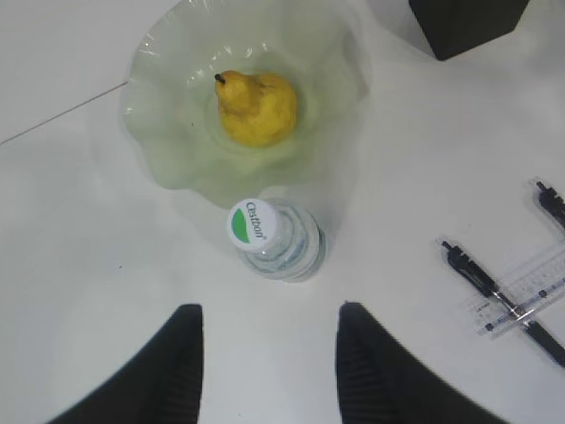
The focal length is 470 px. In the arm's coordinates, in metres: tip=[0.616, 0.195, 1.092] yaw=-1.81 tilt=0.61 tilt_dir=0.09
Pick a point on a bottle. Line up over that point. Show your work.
Bottle: pixel (277, 238)
Going straight down, the gripper lands at: (340, 320)
Error right in the picture ≈ -0.025 m
Error up in the picture ≈ 0.048 m
Picture right, in the arm's axes = (cos(yaw), sin(yaw)) = (cos(-1.81), sin(-1.81)) = (-0.237, -0.972)
Picture up, in the arm's axes = (-sin(yaw), cos(yaw)) = (0.972, -0.237)
Move = error right * picture right + error up * picture up = -0.025 * (-0.237, -0.972) + 0.048 * (0.972, -0.237) = (0.053, 0.013) m
Goal = tip + move = (0.616, 0.195) + (0.053, 0.013) = (0.669, 0.208) m
Length of the move = sqrt(0.053^2 + 0.013^2) = 0.055 m
Lined up before moving (within 0.02 m)? 0.055 >= 0.02, so no
